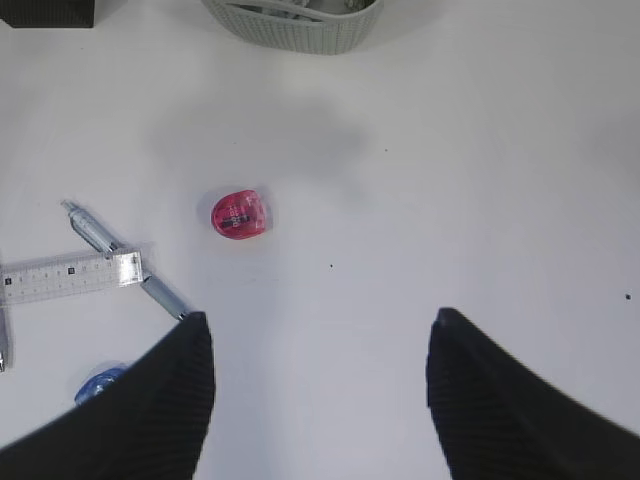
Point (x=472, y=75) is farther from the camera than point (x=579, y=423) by 34.4 cm.
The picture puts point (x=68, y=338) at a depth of 39.6 cm.
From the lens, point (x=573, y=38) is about 41.8 cm away.
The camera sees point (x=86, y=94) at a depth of 41.9 cm.
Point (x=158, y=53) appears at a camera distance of 42.3 cm.
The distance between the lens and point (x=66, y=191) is 41.0 cm.
